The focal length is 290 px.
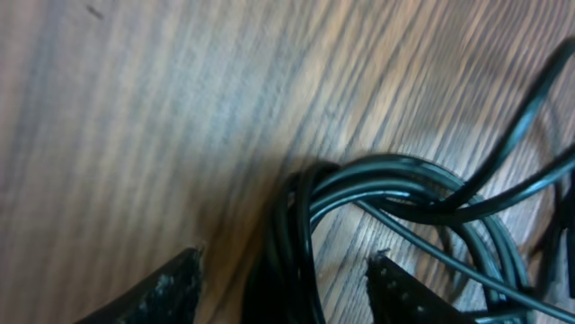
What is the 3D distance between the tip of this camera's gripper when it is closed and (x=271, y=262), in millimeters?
16

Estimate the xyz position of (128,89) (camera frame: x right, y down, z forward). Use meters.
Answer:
(-0.064, -0.029, 0.115)

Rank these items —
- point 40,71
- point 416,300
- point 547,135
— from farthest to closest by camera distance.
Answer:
point 547,135 > point 40,71 > point 416,300

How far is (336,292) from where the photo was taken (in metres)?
0.127

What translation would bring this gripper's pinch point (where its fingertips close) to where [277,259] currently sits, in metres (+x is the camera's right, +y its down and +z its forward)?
(-0.003, 0.002, 0.013)

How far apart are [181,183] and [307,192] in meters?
0.052

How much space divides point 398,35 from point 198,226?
11.8 centimetres

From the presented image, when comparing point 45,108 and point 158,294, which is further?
point 45,108

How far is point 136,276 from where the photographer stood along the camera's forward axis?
0.117 metres

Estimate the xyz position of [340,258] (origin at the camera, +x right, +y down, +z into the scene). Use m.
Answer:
(0.022, 0.042, 0.126)

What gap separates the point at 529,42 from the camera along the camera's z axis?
0.135m

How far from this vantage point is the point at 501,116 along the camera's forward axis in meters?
0.134

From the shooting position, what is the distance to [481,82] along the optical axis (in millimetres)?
133

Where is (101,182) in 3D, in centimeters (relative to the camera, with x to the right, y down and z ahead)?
(-7.4, 0.8, 11.5)

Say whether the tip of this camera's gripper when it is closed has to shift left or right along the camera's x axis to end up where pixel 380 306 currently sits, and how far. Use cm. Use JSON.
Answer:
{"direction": "right", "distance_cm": 2.8}

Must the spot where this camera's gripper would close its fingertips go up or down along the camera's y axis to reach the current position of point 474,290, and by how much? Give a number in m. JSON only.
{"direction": "down", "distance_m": 0.026}

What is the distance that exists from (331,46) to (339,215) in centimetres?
7.2

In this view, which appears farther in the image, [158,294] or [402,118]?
[402,118]

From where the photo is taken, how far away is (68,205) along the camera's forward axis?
0.113 meters

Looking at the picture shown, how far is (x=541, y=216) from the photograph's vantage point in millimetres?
138

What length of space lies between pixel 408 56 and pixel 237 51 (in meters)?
0.074

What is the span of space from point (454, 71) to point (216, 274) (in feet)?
0.449

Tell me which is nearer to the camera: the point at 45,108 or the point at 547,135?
the point at 45,108

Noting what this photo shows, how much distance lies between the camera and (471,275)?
122mm

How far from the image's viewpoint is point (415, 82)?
12.9 centimetres

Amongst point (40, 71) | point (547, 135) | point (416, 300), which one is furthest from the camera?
point (547, 135)

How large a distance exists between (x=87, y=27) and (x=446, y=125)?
0.510 ft
